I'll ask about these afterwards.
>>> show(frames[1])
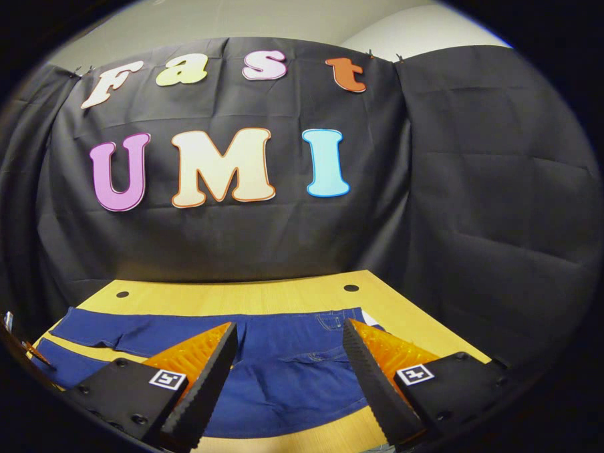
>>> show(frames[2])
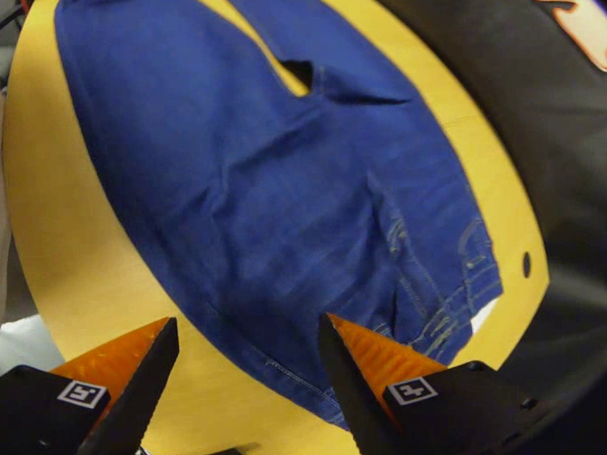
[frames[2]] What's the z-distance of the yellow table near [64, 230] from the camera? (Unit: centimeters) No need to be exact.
17 centimeters
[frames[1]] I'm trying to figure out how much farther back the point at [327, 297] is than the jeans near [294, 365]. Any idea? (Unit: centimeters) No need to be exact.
33 centimeters
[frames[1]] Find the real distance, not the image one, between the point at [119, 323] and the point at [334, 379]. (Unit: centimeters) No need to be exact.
59 centimeters
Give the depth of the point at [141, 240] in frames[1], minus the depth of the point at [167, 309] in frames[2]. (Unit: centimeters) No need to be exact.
48 centimeters
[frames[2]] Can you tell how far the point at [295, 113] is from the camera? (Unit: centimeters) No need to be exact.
27 centimeters
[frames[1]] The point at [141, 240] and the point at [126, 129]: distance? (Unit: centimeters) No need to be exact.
52 centimeters
